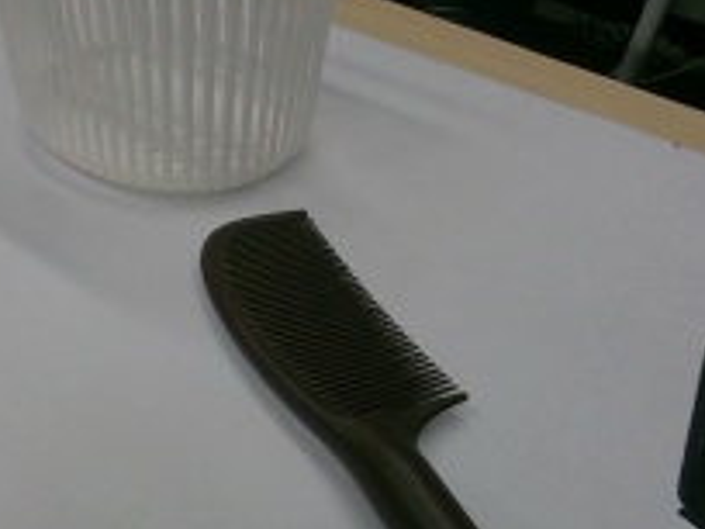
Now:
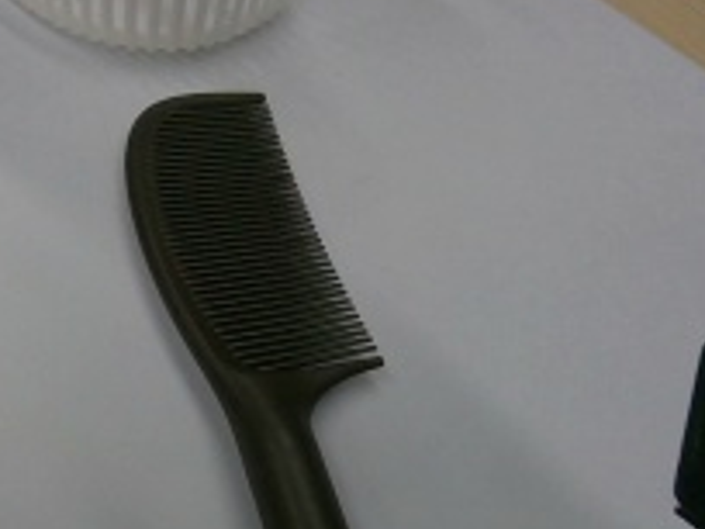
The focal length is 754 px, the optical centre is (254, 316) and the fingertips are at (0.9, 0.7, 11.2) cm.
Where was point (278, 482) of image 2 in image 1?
[404, 498]
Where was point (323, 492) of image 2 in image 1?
[448, 500]
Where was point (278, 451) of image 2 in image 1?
[395, 474]
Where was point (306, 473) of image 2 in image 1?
[427, 489]
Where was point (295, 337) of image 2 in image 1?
[385, 386]
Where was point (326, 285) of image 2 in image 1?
[400, 344]
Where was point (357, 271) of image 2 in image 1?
[423, 330]
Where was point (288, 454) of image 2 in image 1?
[406, 475]
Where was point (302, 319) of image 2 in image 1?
[387, 372]
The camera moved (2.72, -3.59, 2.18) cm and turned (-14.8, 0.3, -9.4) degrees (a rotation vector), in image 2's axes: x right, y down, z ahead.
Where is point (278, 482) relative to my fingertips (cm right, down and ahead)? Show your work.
Match in image 1: (404, 498)
Lens distortion: small
Without the rotation = (404, 498) rotated by (14.8, -0.3, 9.4) degrees = (380, 321)
Shift in y = 321 - 482 = -161 px
Pixels from centre = 321 - 316 = 5 px
Depth = (focal length * move down - pixels from centre * move ahead) / shift = (754 * (-3.59) - 5 * 2.18) / (-161) = (-2706.86 - 10.9) / (-161) = -2717.76 / (-161) = 16.9 cm
Right of the camera = (x - centre x) * depth / focal length = (278 - 254) * 16.9 / 754 = 0.5 cm
Down from the camera = (y - centre y) * depth / focal length = (482 - 316) * 16.9 / 754 = 3.7 cm
From the fingertips = (right, down, depth) - fingertips = (0.5, 3.7, 16.9) - (0.9, 0.7, 11.2) = (-0.4, 3.0, 5.7) cm
Between the fingers? no
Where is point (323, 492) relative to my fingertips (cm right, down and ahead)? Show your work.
Match in image 1: (448, 500)
Lens distortion: small
Without the rotation = (448, 500) rotated by (14.8, -0.3, 9.4) degrees = (422, 330)
Shift in y = 330 - 492 = -162 px
Pixels from centre = 330 - 316 = 14 px
Depth = (focal length * move down - pixels from centre * move ahead) / shift = (754 * (-3.59) - 14 * 2.18) / (-162) = (-2706.86 - 30.52) / (-162) = -2737.38 / (-162) = 16.9 cm
Right of the camera = (x - centre x) * depth / focal length = (323 - 254) * 16.9 / 754 = 1.5 cm
Down from the camera = (y - centre y) * depth / focal length = (492 - 316) * 16.9 / 754 = 3.9 cm
From the fingertips = (right, down, depth) - fingertips = (1.5, 3.9, 16.9) - (0.9, 0.7, 11.2) = (0.6, 3.2, 5.7) cm
Between the fingers? no
